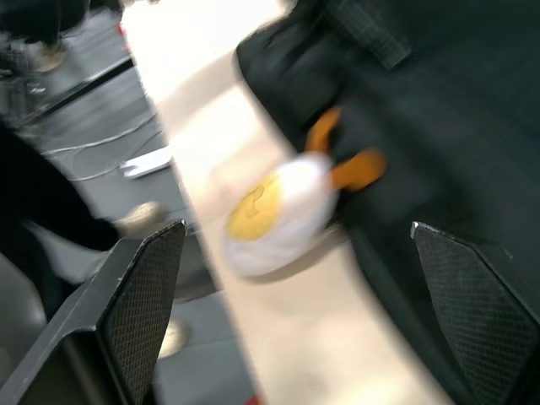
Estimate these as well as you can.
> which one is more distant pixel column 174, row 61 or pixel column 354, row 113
The more distant is pixel column 174, row 61.
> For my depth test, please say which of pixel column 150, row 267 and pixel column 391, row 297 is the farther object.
Pixel column 391, row 297.
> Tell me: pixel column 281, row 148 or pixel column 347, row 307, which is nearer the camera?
The nearer one is pixel column 347, row 307.
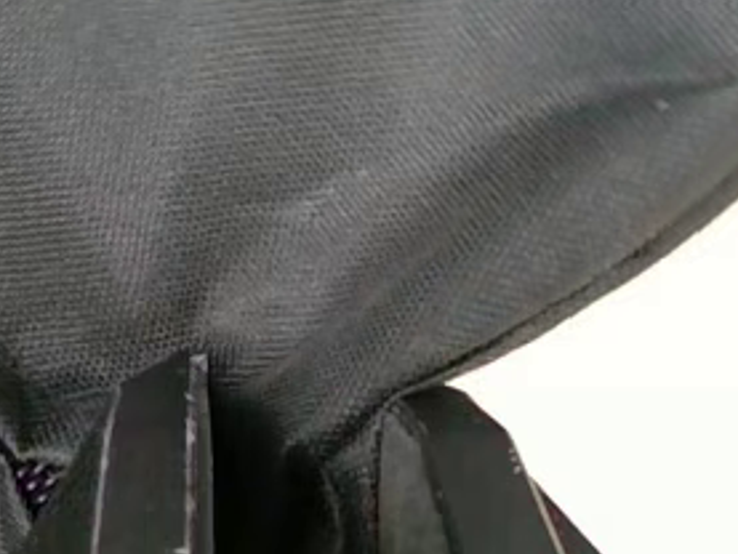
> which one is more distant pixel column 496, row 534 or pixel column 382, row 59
The more distant is pixel column 382, row 59.
